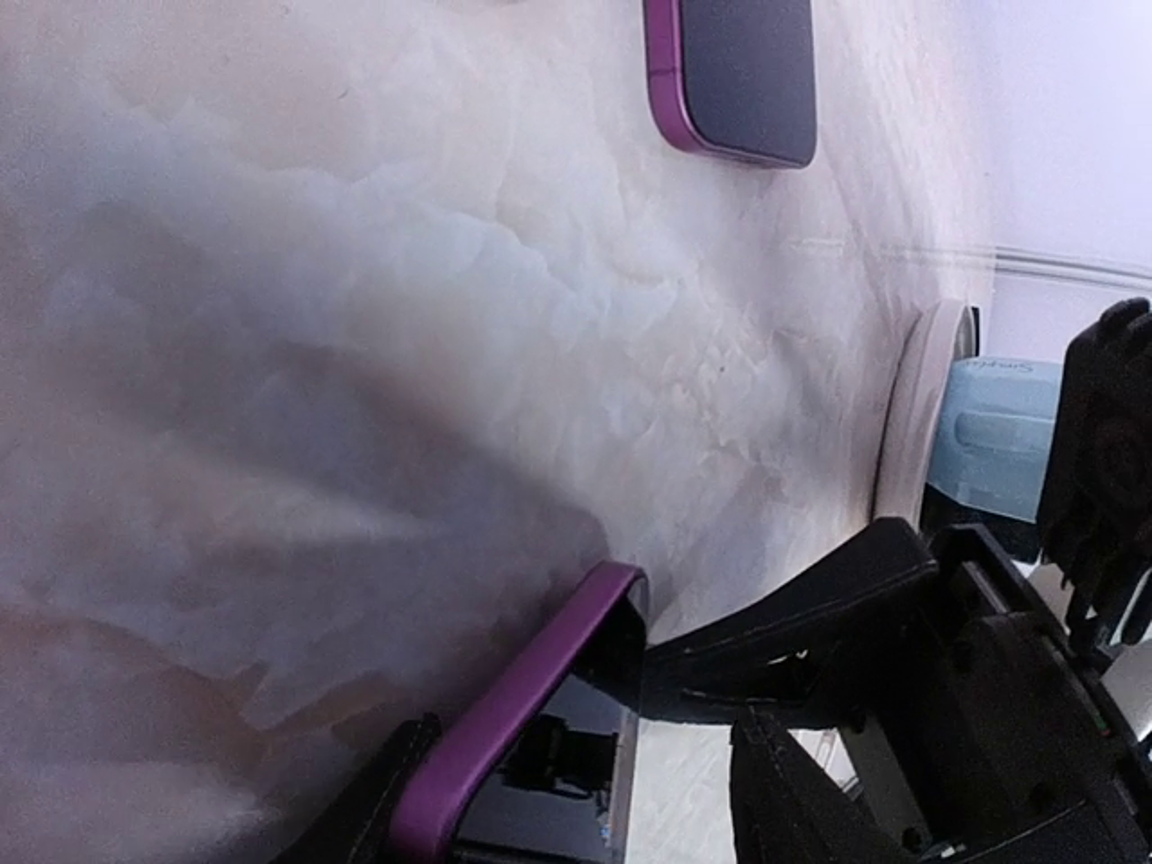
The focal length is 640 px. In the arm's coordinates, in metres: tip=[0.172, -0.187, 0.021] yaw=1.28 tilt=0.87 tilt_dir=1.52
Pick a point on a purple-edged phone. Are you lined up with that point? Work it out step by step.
Purple-edged phone: at (526, 782)
Spot straight below the gripper: (585, 747)
Gap right in the image ≈ -0.017 m
Gap up in the image ≈ 0.007 m, ignoring height (the point only appears below the landing spot because of the viewpoint)
Image right, in the arm's axes = (cos(yaw), sin(yaw)) = (cos(1.28), sin(1.28)) = (0.287, 0.958)
Image up, in the arm's axes = (-sin(yaw), cos(yaw)) = (-0.958, 0.287)
Move = gap right * image right + gap up * image up = -0.017 * (0.287, 0.958) + 0.007 * (-0.958, 0.287) = (-0.012, -0.014) m
Target = tip + move = (0.172, -0.187) + (-0.012, -0.014) = (0.160, -0.201) m
Distance to move = sqrt((-0.012)^2 + (-0.014)^2) = 0.018 m
Lined up (within 0.02 m)? 0.018 < 0.02, so yes
